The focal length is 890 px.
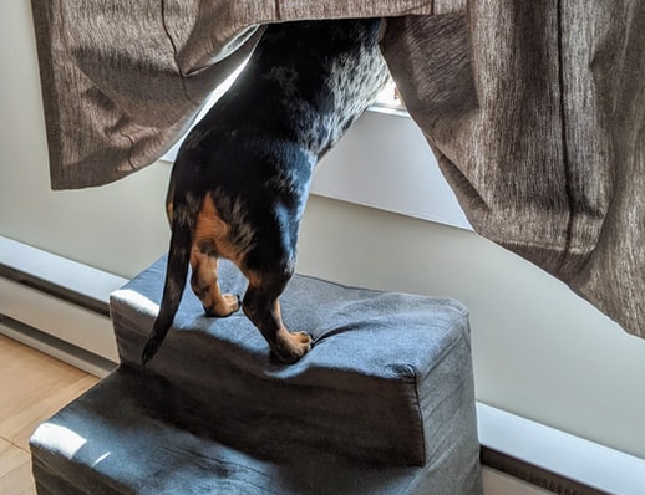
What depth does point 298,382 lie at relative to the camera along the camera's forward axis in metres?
1.05

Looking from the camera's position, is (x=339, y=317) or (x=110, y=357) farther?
(x=110, y=357)

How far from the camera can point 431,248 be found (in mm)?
1202

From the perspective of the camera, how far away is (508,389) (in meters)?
1.22

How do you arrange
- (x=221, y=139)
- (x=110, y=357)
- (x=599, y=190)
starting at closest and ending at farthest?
(x=599, y=190)
(x=221, y=139)
(x=110, y=357)

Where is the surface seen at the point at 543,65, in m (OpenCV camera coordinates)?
(0.19, -0.15, 0.75)

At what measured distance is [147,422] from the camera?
45.1 inches

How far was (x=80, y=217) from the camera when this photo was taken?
1.69m

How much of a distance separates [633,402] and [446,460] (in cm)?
24

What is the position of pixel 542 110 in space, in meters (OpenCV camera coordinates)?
(0.19, -0.12, 0.76)

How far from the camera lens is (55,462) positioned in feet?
3.66

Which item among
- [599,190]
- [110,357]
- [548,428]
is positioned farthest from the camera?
[110,357]

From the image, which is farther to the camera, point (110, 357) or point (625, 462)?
point (110, 357)

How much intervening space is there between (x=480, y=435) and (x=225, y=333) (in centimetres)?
37

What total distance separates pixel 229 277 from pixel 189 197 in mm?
275

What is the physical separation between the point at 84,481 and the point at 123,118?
0.45 meters

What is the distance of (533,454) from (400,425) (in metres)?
0.24

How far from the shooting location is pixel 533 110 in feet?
2.51

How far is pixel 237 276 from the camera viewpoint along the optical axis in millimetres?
1238

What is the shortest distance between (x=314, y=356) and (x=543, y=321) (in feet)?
1.00

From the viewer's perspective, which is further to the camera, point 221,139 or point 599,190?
point 221,139

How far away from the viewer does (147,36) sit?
1.03 metres

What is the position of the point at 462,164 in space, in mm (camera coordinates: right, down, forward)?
(128, -76, 811)
